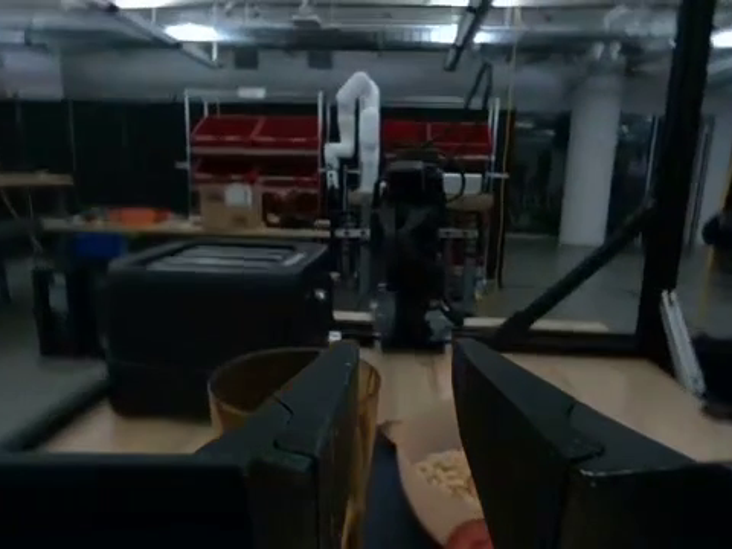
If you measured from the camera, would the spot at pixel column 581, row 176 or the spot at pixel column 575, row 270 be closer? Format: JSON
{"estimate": "spot at pixel column 575, row 270"}
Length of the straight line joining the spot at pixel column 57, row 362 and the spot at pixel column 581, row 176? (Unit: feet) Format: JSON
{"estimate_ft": 15.1}
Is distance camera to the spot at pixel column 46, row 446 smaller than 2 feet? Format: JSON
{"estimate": true}
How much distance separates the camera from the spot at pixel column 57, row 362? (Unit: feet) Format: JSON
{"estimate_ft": 9.5}
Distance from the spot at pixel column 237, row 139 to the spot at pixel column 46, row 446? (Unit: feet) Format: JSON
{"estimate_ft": 11.7}
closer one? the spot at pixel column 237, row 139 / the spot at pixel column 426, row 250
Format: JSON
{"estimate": "spot at pixel column 426, row 250"}
